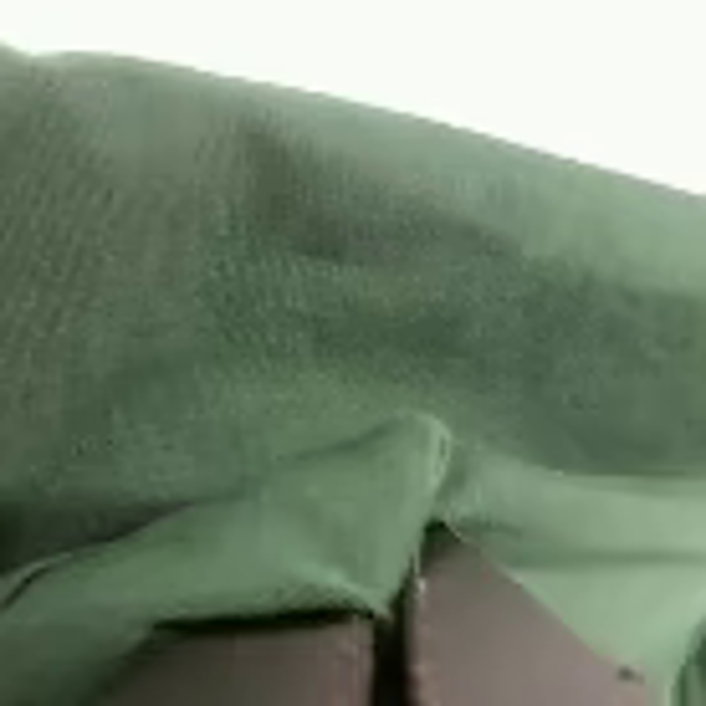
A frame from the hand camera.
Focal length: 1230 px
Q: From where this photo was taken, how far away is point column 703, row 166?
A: 11.2 in.
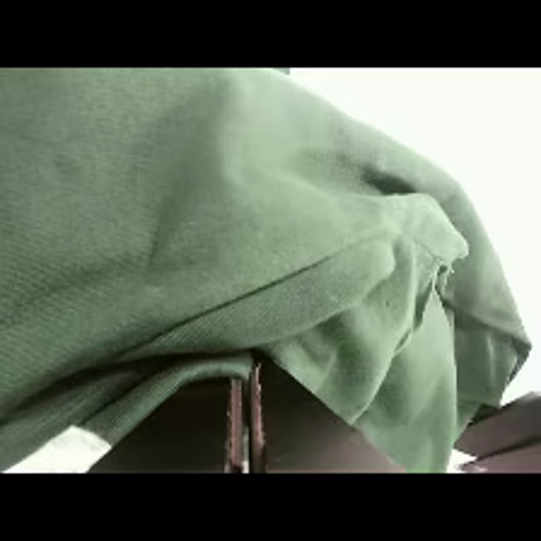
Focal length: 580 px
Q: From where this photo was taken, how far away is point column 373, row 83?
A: 12.4 in.
